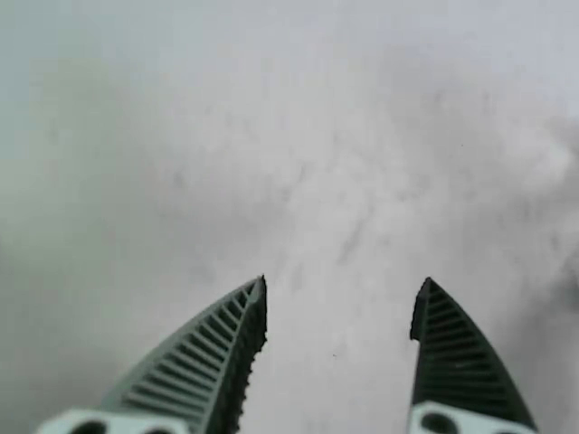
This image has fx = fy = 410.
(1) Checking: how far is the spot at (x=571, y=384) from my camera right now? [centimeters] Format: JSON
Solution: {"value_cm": 18.5}
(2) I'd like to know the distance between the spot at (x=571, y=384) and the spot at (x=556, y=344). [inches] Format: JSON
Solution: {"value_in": 0.7}
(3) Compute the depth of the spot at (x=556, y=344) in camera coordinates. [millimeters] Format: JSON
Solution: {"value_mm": 189}
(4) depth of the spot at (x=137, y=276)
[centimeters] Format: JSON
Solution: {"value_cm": 21.0}
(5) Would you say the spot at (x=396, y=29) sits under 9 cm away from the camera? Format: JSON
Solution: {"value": false}
